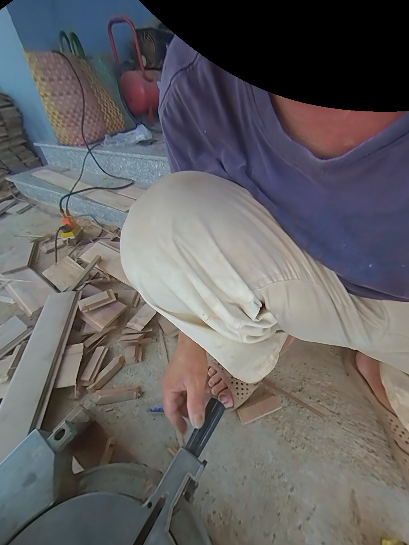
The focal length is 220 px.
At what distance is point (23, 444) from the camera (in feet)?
1.072

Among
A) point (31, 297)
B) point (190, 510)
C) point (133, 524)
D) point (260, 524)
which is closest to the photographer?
point (133, 524)

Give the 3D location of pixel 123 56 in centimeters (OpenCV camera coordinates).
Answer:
(-51.4, -138.0, 138.8)

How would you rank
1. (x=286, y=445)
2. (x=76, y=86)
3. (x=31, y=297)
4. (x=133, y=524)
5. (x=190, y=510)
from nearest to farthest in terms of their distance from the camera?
(x=133, y=524) → (x=190, y=510) → (x=286, y=445) → (x=31, y=297) → (x=76, y=86)

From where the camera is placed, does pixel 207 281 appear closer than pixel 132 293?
Yes

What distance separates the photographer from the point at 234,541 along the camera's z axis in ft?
1.048

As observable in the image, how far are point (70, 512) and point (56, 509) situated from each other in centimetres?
1.9

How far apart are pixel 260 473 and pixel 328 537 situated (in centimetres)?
10.8

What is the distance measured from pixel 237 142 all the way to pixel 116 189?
3.298 ft

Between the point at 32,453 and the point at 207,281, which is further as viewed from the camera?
the point at 32,453

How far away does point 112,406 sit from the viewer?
460 millimetres

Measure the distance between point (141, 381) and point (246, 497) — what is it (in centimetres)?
28.0

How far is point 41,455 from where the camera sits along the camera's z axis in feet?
1.041

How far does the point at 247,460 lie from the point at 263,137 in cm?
49.0

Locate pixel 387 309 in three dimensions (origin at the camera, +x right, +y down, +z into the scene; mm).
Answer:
(236, 48, 281)

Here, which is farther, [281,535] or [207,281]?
[281,535]

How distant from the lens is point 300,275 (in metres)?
0.234

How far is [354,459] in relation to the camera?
375 millimetres

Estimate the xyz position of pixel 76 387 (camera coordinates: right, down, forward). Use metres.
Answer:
(-0.283, 0.254, 0.480)

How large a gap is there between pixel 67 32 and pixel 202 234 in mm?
1780

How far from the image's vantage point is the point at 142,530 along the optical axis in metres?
0.262

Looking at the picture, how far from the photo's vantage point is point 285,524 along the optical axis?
327 mm

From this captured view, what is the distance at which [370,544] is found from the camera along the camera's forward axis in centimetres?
30.7
